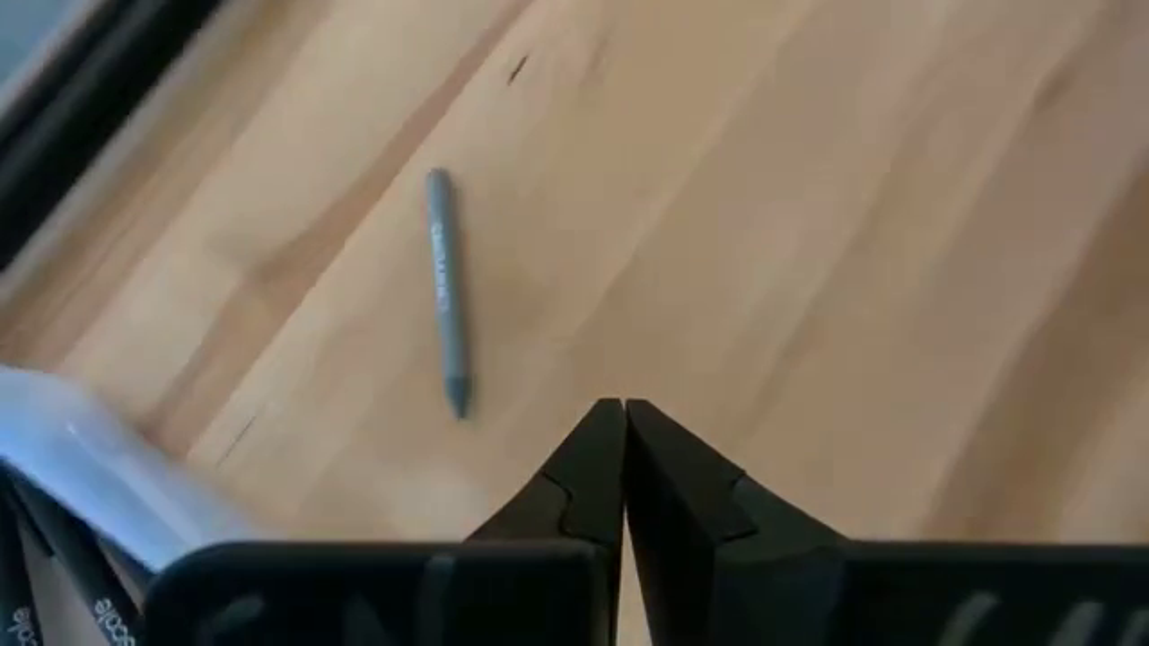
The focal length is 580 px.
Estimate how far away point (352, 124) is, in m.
0.220
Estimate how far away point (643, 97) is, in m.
0.223
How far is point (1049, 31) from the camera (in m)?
0.228
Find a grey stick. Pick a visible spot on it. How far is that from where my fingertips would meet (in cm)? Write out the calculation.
Where the fingertips would meet: at (632, 429), depth ≈ 11.0 cm
Grey stick: at (446, 343), depth ≈ 21.1 cm
Ahead = object depth - fingertip depth = 21.1 - 11.0 = 10.1 cm
Right of the fingertips ≈ -5.8 cm
Down from the fingertips ≈ -1.3 cm
Distance = √(ahead² + right² + down²) = √(10.1² + (-5.8)² + (-1.3)²) = 11.7 cm
